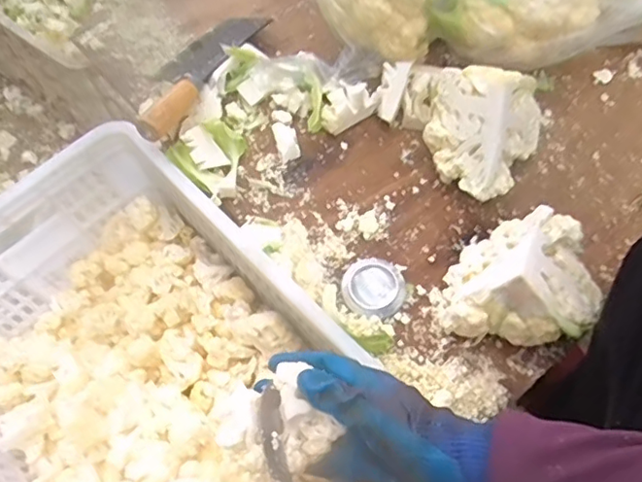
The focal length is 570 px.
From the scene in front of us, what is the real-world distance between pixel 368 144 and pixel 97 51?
401 millimetres

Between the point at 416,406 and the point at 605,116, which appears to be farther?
the point at 605,116

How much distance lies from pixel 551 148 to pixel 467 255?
7.58 inches

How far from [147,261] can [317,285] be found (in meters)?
0.283

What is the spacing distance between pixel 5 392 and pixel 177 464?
0.266 meters

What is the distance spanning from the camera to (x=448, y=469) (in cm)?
36.6

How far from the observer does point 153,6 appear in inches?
32.02

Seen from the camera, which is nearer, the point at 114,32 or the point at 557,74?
the point at 557,74

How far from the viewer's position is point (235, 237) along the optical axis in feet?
1.912

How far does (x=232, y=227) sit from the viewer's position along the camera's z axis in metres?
0.587

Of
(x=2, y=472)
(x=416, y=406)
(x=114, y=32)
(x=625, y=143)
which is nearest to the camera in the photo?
(x=416, y=406)

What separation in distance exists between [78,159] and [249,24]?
275 mm

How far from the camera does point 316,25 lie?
2.627 feet

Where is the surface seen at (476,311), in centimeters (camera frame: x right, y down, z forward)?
(13.6, 6.2, 50.0)

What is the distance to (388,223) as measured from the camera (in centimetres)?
61.2

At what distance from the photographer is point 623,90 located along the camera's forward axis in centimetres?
68.3

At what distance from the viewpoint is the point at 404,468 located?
38.2 cm

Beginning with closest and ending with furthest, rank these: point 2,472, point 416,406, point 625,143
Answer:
point 416,406
point 2,472
point 625,143

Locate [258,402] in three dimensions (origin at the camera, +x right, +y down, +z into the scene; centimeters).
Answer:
(-4.5, 11.7, 41.1)

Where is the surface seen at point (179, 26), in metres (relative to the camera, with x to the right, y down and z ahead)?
(-0.196, -0.297, 0.788)

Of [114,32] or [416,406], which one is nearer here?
[416,406]

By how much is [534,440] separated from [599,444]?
3.7cm

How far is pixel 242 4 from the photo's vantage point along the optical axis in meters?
0.833
